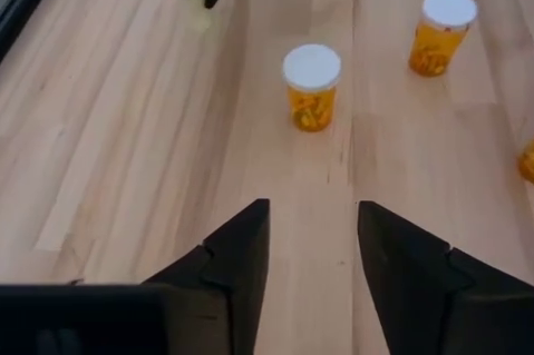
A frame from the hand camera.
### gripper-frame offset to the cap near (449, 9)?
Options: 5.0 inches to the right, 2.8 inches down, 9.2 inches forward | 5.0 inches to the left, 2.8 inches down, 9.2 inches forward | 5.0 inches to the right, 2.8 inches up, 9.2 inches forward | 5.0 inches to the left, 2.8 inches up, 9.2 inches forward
5.0 inches to the right, 2.8 inches up, 9.2 inches forward

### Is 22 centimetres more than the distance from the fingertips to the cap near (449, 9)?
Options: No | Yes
No

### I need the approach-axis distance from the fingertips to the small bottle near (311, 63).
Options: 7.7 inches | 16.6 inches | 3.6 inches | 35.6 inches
7.7 inches

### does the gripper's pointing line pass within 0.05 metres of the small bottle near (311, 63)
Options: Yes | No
Yes

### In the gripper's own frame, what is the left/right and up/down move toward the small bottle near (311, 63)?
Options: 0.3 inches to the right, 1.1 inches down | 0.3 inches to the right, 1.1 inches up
0.3 inches to the right, 1.1 inches up

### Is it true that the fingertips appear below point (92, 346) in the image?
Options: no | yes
no

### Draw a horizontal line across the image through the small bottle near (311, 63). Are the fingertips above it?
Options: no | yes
no

